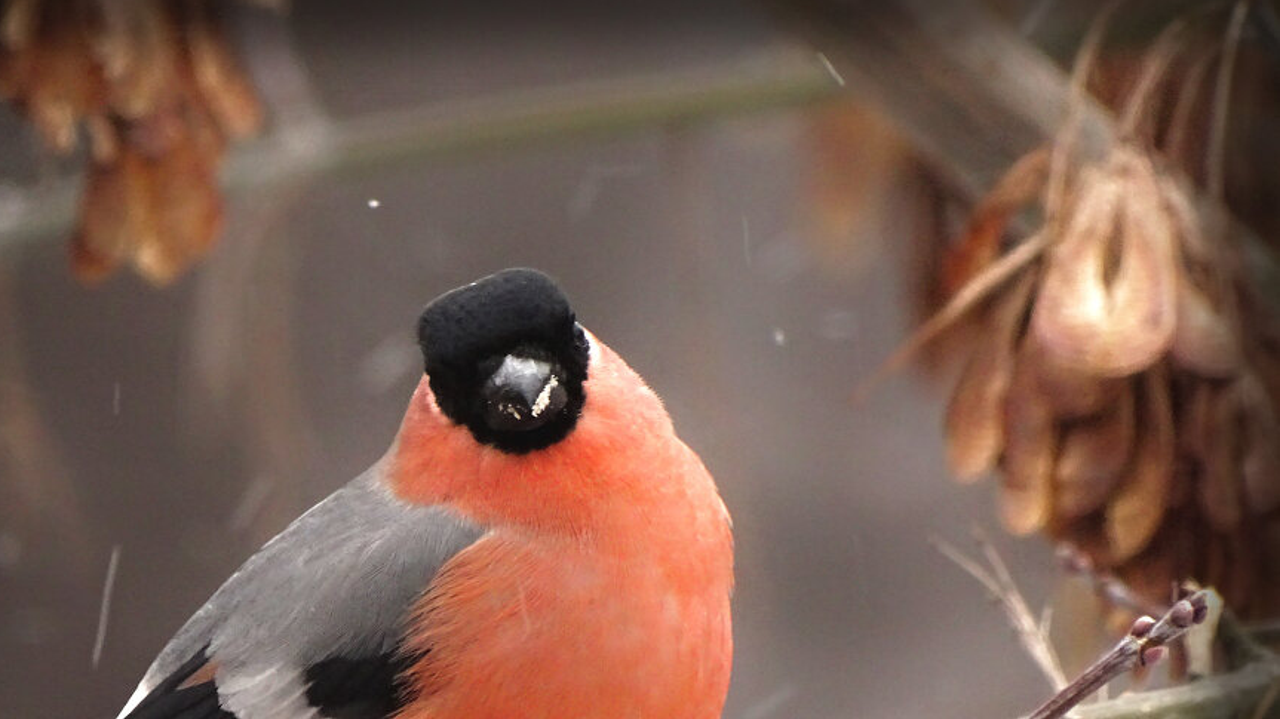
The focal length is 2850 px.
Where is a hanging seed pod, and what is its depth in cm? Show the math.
Position in the image: (1110, 272)
Edge pixels: (1093, 374), (1129, 146)
Apparent span = sqrt((1129 - 1093)^2 + (374 - 146)^2) = 231 px
Real span: about 3.6 cm
Depth = focal length * real span / apparent span = 2850 * 3.6 / 231 = 44.4 cm
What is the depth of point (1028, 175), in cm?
45.7
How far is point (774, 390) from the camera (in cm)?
50.4
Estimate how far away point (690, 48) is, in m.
0.461
